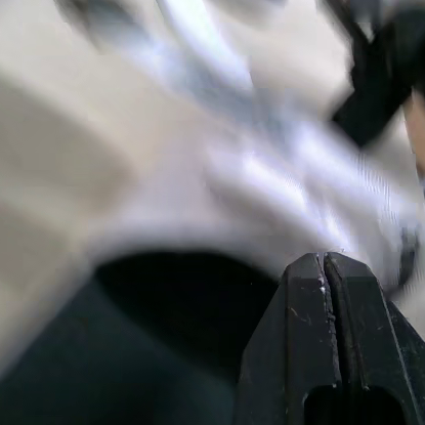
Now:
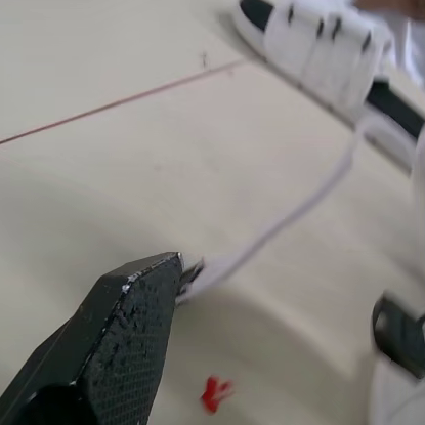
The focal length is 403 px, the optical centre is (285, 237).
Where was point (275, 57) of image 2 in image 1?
out of view
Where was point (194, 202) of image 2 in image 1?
out of view
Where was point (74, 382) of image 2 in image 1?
on the gripper
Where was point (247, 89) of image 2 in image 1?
out of view
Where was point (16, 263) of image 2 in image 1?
out of view
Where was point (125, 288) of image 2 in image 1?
on the gripper
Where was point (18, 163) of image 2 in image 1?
out of view
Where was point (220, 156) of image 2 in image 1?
out of view
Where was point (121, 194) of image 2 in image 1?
out of view
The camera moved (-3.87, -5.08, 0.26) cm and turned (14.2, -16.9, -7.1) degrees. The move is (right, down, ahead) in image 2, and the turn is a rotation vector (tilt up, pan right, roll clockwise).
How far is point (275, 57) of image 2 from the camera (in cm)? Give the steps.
Match in image 1: out of view, so can't triangulate
Estimated depth ≈ 34.3 cm
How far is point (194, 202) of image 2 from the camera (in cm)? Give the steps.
Match in image 1: out of view, so can't triangulate
Estimated depth ≈ 19.9 cm
